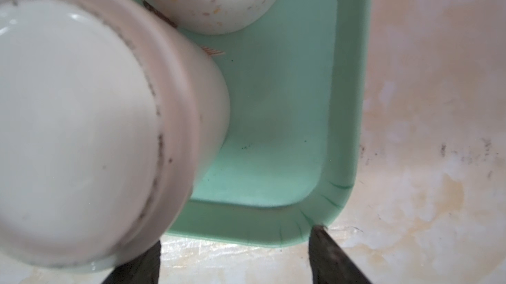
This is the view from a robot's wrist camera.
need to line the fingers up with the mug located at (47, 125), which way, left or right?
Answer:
Easy: left.
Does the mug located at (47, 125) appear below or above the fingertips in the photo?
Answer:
In the photo, the mug located at (47, 125) is above the fingertips.
